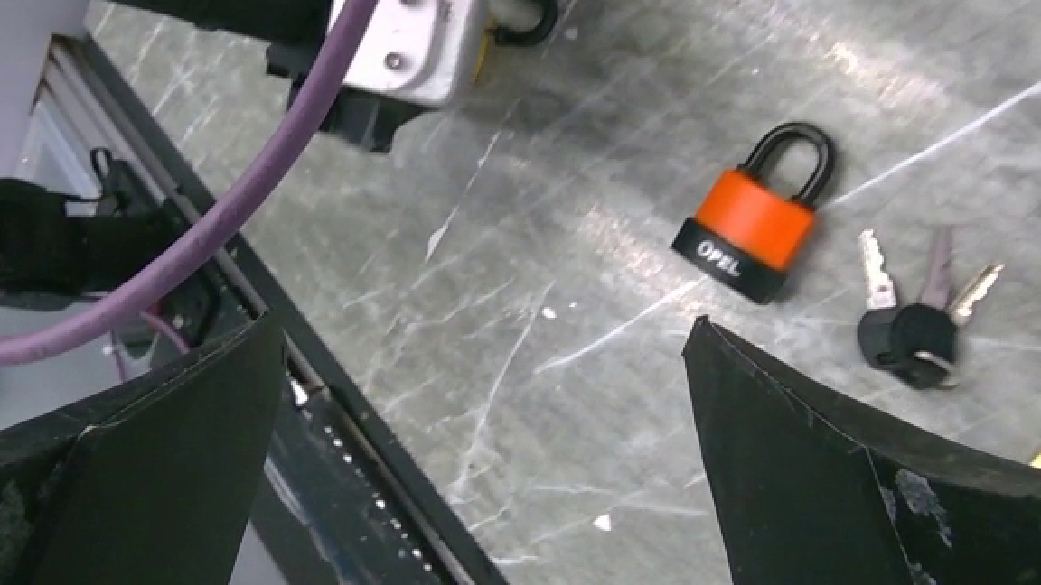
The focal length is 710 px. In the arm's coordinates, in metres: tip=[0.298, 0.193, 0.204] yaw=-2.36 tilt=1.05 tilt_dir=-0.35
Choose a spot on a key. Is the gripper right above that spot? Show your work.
Key: pixel (875, 329)
Where the gripper would land: (755, 305)
Error right in the image ≈ 0.042 m
Error up in the image ≈ -0.008 m
Image right, in the arm's axes = (cos(yaw), sin(yaw)) = (cos(-2.36), sin(-2.36)) = (-0.710, -0.704)
Image up, in the arm's axes = (-sin(yaw), cos(yaw)) = (0.704, -0.710)
Move = error right × image right + error up × image up = 0.042 × (-0.710, -0.704) + (-0.008) × (0.704, -0.710) = (-0.035, -0.024) m
Goal = tip + move = (0.298, 0.193) + (-0.035, -0.024) = (0.263, 0.169) m
Distance to move = √((-0.035)² + (-0.024)²) = 0.042 m
Lined up (within 0.02 m)? 0.042 ≥ 0.02, so no
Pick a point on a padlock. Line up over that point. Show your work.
Padlock: pixel (745, 235)
Where the gripper would land: (755, 305)
Error right in the image ≈ -0.002 m
Error up in the image ≈ 0.028 m
Image right, in the arm's axes = (cos(yaw), sin(yaw)) = (cos(-2.36), sin(-2.36)) = (-0.710, -0.704)
Image up, in the arm's axes = (-sin(yaw), cos(yaw)) = (0.704, -0.710)
Move = error right × image right + error up × image up = -0.002 × (-0.710, -0.704) + 0.028 × (0.704, -0.710) = (0.021, -0.018) m
Goal = tip + move = (0.298, 0.193) + (0.021, -0.018) = (0.319, 0.175) m
Distance to move = √(0.021² + (-0.018)²) = 0.028 m
Lined up already (within 0.02 m)? 0.028 ≥ 0.02, so no
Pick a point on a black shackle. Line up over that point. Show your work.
Black shackle: pixel (797, 130)
Where the gripper would land: (755, 305)
Error right in the image ≈ 0.015 m
Error up in the image ≈ 0.071 m
Image right, in the arm's axes = (cos(yaw), sin(yaw)) = (cos(-2.36), sin(-2.36)) = (-0.710, -0.704)
Image up, in the arm's axes = (-sin(yaw), cos(yaw)) = (0.704, -0.710)
Move = error right × image right + error up × image up = 0.015 × (-0.710, -0.704) + 0.071 × (0.704, -0.710) = (0.039, -0.061) m
Goal = tip + move = (0.298, 0.193) + (0.039, -0.061) = (0.337, 0.132) m
Distance to move = √(0.039² + (-0.061)²) = 0.072 m
Lined up already (within 0.02 m)? 0.072 ≥ 0.02, so no
